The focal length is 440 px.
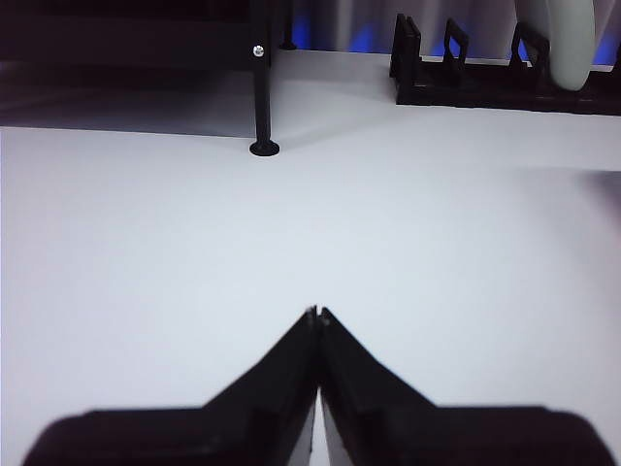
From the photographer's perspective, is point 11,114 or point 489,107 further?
point 489,107

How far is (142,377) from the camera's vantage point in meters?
0.230

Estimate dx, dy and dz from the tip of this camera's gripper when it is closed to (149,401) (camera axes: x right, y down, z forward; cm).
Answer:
(-8.3, 5.6, 8.7)

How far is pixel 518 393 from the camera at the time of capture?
0.756 ft

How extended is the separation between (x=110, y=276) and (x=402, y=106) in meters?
0.391

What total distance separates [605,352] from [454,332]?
8.5 centimetres

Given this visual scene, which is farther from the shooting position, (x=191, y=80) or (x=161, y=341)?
(x=191, y=80)

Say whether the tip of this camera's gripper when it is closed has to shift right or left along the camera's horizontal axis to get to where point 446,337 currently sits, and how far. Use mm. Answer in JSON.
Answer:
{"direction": "right", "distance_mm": 75}

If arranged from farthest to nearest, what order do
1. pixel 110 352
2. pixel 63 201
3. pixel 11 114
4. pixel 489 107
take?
pixel 489 107, pixel 11 114, pixel 63 201, pixel 110 352

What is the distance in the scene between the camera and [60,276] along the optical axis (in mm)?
285

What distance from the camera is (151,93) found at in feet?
1.760

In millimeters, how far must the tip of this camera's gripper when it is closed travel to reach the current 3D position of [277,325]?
132

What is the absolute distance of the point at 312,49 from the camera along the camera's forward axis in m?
0.736

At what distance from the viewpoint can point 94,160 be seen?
404 mm

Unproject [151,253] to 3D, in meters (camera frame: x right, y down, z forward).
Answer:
(-0.115, 0.014, 0.306)

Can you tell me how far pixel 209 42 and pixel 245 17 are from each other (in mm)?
54

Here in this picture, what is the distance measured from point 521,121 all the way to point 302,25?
391 mm

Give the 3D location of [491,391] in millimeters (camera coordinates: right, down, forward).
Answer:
(90, 82, 230)

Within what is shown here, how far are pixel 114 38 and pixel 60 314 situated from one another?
0.724 feet

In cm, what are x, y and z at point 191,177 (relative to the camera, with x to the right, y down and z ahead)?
(-11.1, -5.0, 38.8)

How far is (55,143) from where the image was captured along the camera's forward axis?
42.7 cm

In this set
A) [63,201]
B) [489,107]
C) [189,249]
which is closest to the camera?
[189,249]

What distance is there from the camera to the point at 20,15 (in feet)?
1.097

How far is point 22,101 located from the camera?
0.503 meters

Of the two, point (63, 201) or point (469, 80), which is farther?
point (469, 80)

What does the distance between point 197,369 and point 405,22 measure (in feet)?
1.612

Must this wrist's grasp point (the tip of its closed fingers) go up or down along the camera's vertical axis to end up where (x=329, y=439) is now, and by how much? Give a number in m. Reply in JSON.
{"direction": "down", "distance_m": 0.021}
